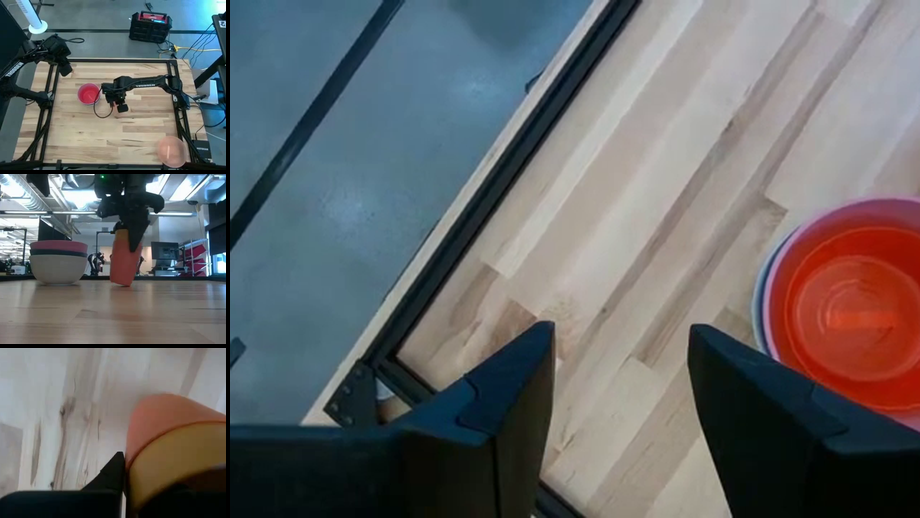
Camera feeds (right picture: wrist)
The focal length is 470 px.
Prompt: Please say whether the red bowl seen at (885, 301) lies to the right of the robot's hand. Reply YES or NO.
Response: YES

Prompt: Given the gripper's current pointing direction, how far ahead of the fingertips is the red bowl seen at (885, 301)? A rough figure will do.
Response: 22 centimeters

